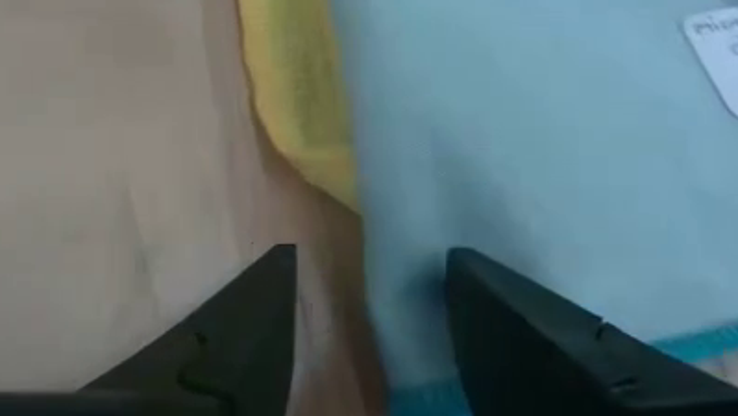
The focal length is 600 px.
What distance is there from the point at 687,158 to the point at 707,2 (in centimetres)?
5.8

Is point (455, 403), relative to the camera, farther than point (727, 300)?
No

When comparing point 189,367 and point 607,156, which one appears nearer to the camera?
point 189,367

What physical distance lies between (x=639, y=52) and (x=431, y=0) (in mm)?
62

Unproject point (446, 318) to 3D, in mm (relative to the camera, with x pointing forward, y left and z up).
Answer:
(110, -13, -19)

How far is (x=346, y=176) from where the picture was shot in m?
0.116

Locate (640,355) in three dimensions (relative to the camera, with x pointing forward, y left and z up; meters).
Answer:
(0.070, -0.030, -0.016)

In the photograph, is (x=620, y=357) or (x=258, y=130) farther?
(x=258, y=130)

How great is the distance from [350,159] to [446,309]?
33 mm

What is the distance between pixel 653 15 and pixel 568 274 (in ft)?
0.287

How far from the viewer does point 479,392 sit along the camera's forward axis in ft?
0.309

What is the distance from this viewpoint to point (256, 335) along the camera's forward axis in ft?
0.232

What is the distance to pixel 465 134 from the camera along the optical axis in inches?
4.89

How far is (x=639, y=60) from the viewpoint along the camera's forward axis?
15.9 centimetres

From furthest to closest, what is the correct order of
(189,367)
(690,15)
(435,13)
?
(690,15), (435,13), (189,367)

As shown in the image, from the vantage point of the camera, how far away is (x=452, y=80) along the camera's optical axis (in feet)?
0.419

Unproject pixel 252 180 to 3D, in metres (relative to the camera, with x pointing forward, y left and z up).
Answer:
(0.111, 0.022, 0.005)

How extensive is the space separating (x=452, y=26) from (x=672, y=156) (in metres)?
0.063

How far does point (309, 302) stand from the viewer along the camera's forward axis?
0.107 metres

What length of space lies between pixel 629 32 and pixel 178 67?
0.118 meters

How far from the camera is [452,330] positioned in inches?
4.16

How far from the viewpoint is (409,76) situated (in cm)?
12.3

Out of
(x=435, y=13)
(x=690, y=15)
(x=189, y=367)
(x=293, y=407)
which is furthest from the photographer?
(x=690, y=15)
